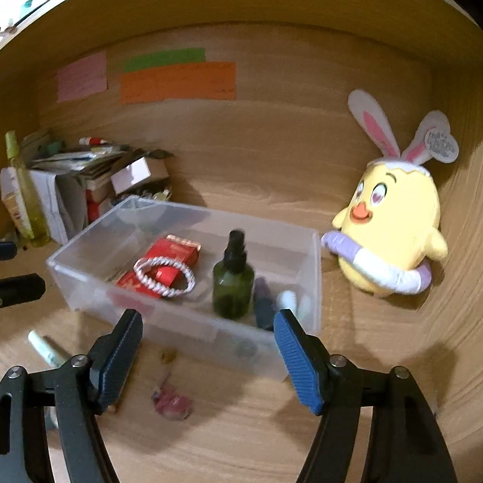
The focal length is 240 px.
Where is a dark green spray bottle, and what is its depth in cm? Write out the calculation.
Pixel: (233, 275)
Opposite edges: (213, 274), (254, 274)
Span in the image = 254 - 213 = 41 px
Real span ≈ 3.9 cm
Distance from the camera = focal length · real span / span in the image = 240 · 3.9 / 41 = 22.8 cm
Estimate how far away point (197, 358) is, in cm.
21.2
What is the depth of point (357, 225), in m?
0.24
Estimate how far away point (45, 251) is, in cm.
35.4
